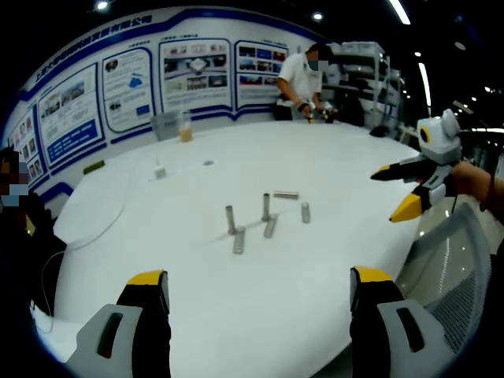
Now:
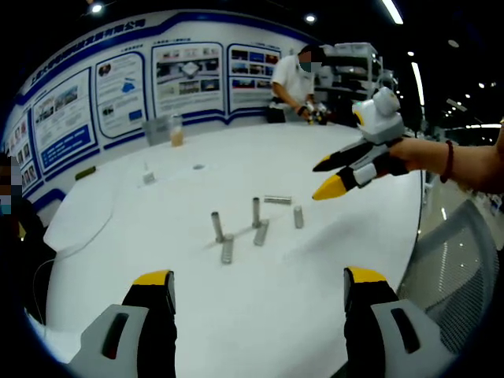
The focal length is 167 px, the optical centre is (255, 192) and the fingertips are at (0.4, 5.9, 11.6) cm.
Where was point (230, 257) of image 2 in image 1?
[241, 248]
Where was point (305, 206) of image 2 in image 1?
[312, 202]
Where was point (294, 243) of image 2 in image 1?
[301, 237]
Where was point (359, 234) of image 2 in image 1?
[363, 230]
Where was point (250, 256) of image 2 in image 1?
[259, 248]
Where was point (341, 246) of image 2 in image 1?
[345, 241]
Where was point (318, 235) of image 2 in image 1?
[324, 230]
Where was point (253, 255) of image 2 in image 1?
[262, 247]
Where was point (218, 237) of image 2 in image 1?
[230, 229]
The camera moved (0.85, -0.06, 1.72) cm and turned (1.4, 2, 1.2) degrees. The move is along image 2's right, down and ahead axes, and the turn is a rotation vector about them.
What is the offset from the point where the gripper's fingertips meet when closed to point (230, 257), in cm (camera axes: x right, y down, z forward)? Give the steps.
In image 1: (241, 248)
Lens distortion: small
With the camera's turn undone = (241, 248) rotated by (-1.4, -2, -1.2) degrees = (236, 253)
Shift in x = 236 − 230 = 6 px, too small to triangulate
Depth ≈ 23.9 cm
Right of the camera ≈ -3.8 cm
Down from the camera ≈ 9.9 cm
Offset = (right, down, depth) − fingertips = (-3.8, 9.9, 23.9) − (0.4, 5.9, 11.6) = (-4.2, 4.0, 12.3) cm
If I closed now, would that point be between the fingertips? no
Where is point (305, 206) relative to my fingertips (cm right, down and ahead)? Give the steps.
In image 1: (312, 202)
Lens distortion: small
With the camera's turn undone = (312, 202) rotated by (-1.4, -2, -1.2) degrees = (306, 205)
Shift in x = 306 − 305 = 1 px, too small to triangulate
Depth ≈ 34.6 cm
Right of the camera ≈ 10.7 cm
Down from the camera ≈ 3.0 cm
Offset = (right, down, depth) − fingertips = (10.7, 3.0, 34.6) − (0.4, 5.9, 11.6) = (10.3, -2.9, 23.0) cm
If I closed now, would that point be between the fingertips? no
